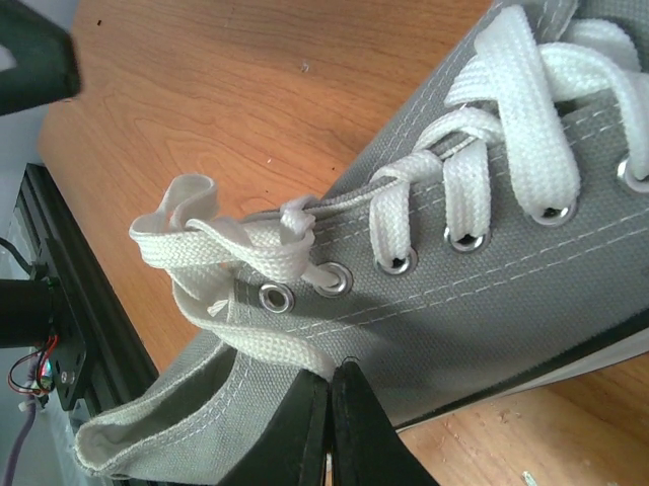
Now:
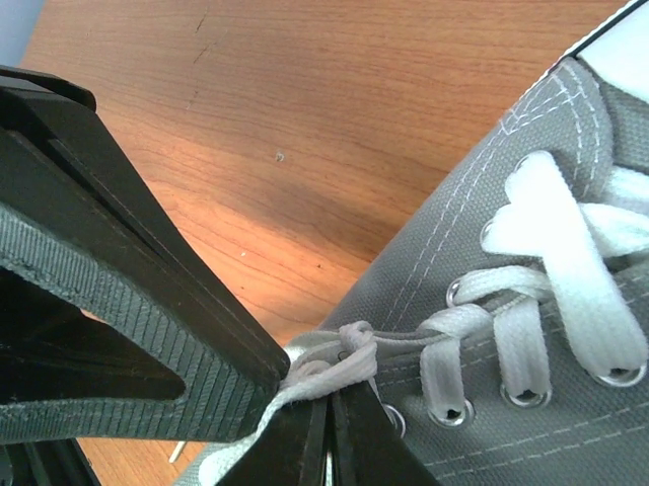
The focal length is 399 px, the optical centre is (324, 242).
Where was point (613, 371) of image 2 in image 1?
[545, 211]
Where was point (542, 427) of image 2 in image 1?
[479, 267]
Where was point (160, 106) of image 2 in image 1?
[202, 25]
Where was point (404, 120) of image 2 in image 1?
[420, 23]
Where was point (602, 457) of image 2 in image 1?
[527, 291]
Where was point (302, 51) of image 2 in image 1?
out of view
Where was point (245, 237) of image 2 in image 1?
[272, 145]
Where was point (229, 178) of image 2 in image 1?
[260, 91]
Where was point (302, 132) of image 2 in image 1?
[327, 41]
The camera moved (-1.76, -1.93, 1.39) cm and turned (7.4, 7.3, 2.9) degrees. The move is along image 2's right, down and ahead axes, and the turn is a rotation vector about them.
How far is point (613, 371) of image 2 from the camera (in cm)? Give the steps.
Same point in image 1: (545, 211)
Lens distortion: small
Without the rotation = (545, 211) rotated by (-7.4, -7.3, -2.9) degrees = (482, 254)
Shift in x = 482 - 613 = -131 px
Pixels from centre = 482 - 324 = 158 px
Depth = (focal length * move right - pixels from centre * move ahead) / shift = (399 * (-1.76) - 158 * 1.39) / (-131) = (-702.24 - 219.62) / (-131) = -921.86 / (-131) = 7.0 cm
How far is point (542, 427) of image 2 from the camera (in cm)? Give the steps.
Same point in image 1: (479, 267)
Lens distortion: small
Without the rotation = (479, 267) rotated by (-7.4, -7.3, -2.9) degrees = (427, 311)
Shift in y = 311 - 427 = -116 px
Pixels from centre = 311 - 242 = 69 px
Depth = (focal length * move down - pixels from centre * move ahead) / shift = (399 * (-1.93) - 69 * 1.39) / (-116) = (-770.07 - 95.91) / (-116) = -865.98 / (-116) = 7.5 cm
